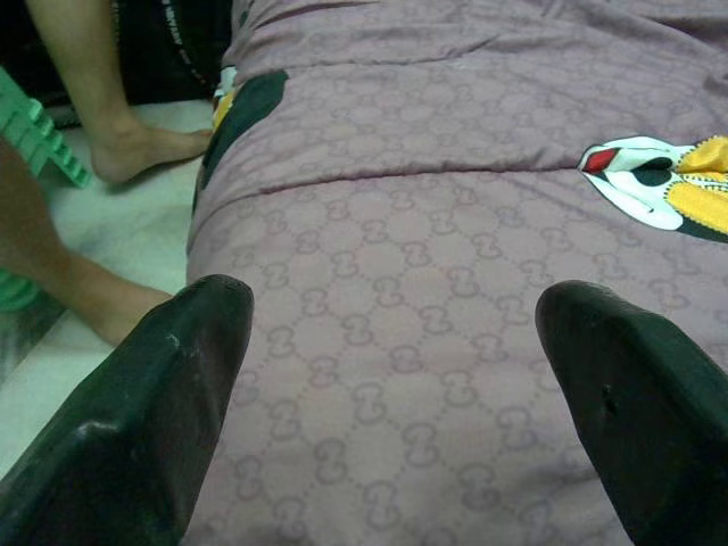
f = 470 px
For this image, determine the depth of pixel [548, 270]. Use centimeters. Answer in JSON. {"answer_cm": 20.8}
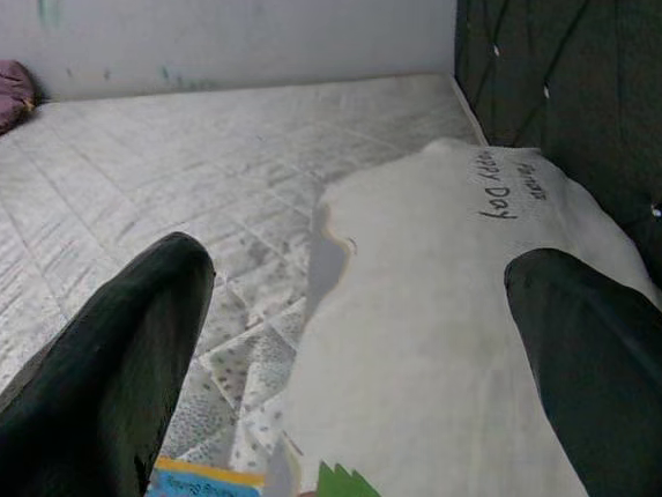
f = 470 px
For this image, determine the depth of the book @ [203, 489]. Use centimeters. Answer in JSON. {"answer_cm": 42.6}
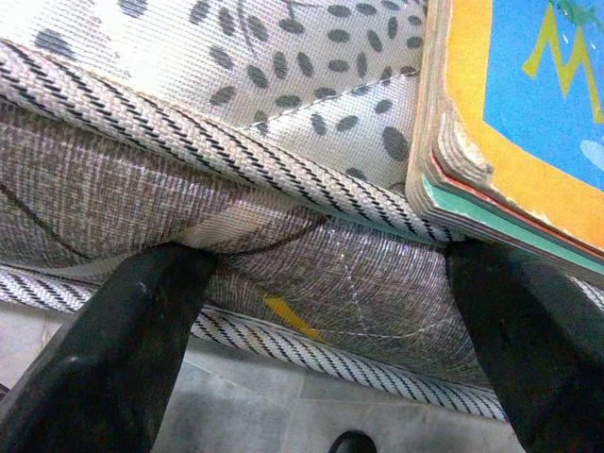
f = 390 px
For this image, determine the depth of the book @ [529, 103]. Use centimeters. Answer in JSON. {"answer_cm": 9.9}
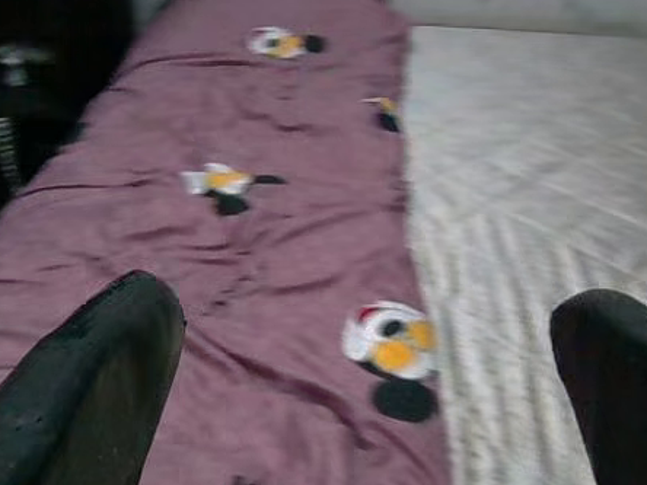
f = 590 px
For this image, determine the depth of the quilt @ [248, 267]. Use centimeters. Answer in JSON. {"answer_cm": 61.8}
